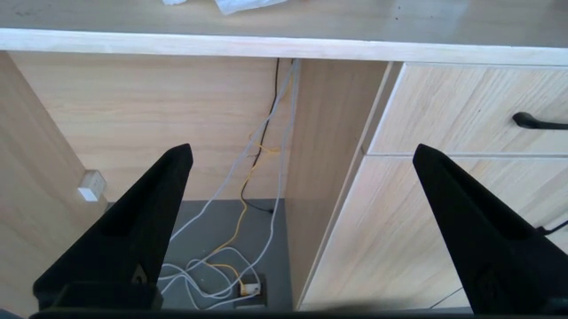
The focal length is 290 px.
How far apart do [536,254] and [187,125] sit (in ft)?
3.035

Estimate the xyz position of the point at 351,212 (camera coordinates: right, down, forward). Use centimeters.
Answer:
(10.5, 6.8, 46.1)

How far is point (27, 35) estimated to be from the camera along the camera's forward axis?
23.9 centimetres

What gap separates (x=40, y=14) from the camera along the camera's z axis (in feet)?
0.827

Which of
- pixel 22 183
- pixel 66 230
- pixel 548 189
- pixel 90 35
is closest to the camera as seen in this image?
pixel 90 35

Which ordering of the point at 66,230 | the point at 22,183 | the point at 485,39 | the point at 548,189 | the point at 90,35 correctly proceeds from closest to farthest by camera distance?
1. the point at 90,35
2. the point at 485,39
3. the point at 548,189
4. the point at 22,183
5. the point at 66,230

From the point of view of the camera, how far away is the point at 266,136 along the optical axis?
95.0 centimetres

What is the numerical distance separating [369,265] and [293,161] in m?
0.420

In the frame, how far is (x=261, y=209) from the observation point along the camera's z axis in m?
1.168

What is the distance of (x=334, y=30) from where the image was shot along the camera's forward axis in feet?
0.878

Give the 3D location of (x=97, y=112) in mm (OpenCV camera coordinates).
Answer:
(-556, -168, 854)

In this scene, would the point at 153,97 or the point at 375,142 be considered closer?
the point at 375,142

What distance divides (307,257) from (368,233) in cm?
23.8

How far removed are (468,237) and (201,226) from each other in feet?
3.660

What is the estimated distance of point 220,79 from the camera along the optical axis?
2.605 feet

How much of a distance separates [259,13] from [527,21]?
27.4cm

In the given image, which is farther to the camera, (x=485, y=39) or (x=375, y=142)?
(x=375, y=142)

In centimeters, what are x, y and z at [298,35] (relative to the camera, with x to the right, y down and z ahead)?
(1.3, -12.0, 26.0)

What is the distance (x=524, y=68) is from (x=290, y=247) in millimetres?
854

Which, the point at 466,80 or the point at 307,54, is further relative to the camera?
the point at 466,80

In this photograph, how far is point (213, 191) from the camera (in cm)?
116.2

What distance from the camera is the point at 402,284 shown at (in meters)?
0.731

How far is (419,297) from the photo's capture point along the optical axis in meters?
0.817
